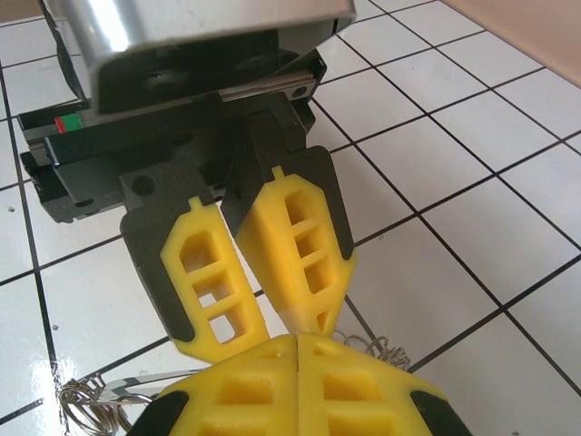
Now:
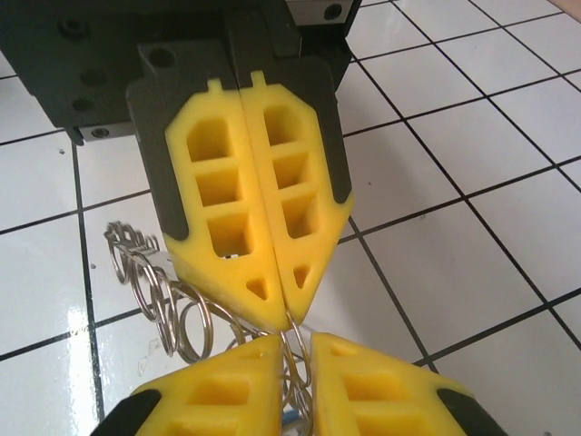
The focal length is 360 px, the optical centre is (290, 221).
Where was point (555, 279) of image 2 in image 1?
[505, 281]
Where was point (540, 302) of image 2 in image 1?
[496, 307]
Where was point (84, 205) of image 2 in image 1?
[41, 263]
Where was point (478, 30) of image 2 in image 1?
[413, 51]
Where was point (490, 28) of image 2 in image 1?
[423, 49]
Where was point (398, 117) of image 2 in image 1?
[347, 141]
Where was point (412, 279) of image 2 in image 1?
[376, 299]
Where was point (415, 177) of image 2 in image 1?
[369, 198]
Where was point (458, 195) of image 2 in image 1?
[411, 212]
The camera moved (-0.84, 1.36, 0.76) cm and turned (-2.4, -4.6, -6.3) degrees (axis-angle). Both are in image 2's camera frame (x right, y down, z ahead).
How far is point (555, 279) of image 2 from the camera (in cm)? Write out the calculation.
In image 1: (505, 281)
Lens distortion: small
Without the rotation = (505, 281) rotated by (2.4, 4.6, 6.3) degrees = (537, 294)
Parallax in x = 537 − 555 = -18 px
Pixels from centre = 537 − 290 = 247 px
Depth = (focal length × move right − pixels from centre × move ahead) ÷ parallax = (360 × (-0.84) − 247 × 0.76) ÷ (-18) = (-302.4 − 187.72) ÷ (-18) = -490.12 ÷ (-18) = 27.2 cm
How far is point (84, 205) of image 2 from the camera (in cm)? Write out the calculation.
In image 1: (41, 263)
Lens distortion: small
Without the rotation = (41, 263) rotated by (2.4, 4.6, 6.3) degrees = (80, 222)
Parallax in y = 222 − 205 = 17 px
Pixels from centre = 222 − 221 = 1 px
Depth = (focal length × move down − pixels from centre × move ahead) ÷ parallax = (360 × 1.36 − 1 × 0.76) ÷ 17 = (489.6 − 0.76) ÷ 17 = 488.84 ÷ 17 = 28.8 cm
